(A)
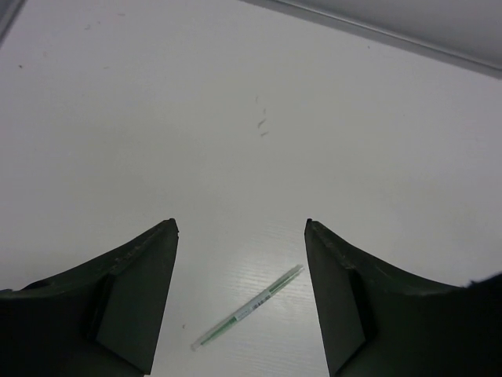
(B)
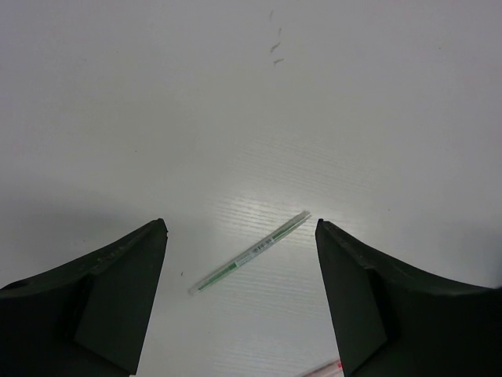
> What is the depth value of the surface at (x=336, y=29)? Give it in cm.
Approximately 37.8 cm.
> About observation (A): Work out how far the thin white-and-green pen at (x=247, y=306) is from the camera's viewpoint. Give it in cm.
Approximately 34.7 cm.
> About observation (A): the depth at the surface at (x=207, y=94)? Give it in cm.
Approximately 42.6 cm.
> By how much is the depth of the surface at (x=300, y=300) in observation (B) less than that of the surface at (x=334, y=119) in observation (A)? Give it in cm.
11.6 cm.
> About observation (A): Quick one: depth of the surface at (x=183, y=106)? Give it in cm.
Approximately 41.3 cm.
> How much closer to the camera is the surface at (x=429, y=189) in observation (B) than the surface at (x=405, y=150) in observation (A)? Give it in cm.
7.1 cm.
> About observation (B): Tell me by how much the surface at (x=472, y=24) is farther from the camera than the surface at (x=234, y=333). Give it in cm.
Approximately 11.1 cm.
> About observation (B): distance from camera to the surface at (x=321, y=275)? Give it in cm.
Approximately 34.6 cm.
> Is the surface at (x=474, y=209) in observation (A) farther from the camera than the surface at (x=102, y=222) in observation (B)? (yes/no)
Yes.
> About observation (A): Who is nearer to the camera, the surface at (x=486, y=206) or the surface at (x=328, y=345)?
The surface at (x=328, y=345).
